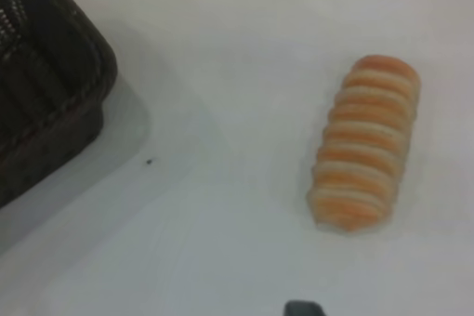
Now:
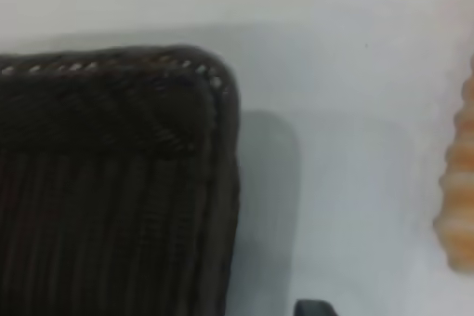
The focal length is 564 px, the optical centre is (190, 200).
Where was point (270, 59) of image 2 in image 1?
[200, 81]
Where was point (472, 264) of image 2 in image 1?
[331, 219]
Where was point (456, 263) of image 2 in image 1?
[321, 221]
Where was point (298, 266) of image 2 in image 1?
[213, 225]
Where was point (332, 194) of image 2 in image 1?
[240, 178]
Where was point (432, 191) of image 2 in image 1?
[307, 179]
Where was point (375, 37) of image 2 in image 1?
[275, 76]
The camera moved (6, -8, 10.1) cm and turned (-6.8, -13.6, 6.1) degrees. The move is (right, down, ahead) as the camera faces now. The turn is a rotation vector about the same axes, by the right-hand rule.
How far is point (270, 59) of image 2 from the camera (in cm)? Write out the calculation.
In image 1: (200, 81)
Lens distortion: small
Corrected for the turn = (200, 81) rotated by (6.8, 13.6, -6.1) degrees = (322, -4)
Parallax in y = -4 - 59 = -63 px
Pixels from centre = -4 - 200 = -204 px
Depth = (focal length · move down - pixels from centre · move ahead) / parallax = (564 · (-8) - (-204) · 10.1) / (-63) = (-4512 - (-2060.4)) / (-63) = -2451.6 / (-63) = 38.9 cm
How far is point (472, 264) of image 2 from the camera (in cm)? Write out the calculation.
In image 1: (331, 219)
Lens distortion: small
Corrected for the turn = (331, 219) rotated by (6.8, 13.6, -6.1) degrees = (484, 126)
Parallax in y = 126 - 264 = -138 px
Pixels from centre = 126 - 200 = -74 px
Depth = (focal length · move down - pixels from centre · move ahead) / parallax = (564 · (-8) - (-74) · 10.1) / (-138) = (-4512 - (-747.4)) / (-138) = -3764.6 / (-138) = 27.3 cm
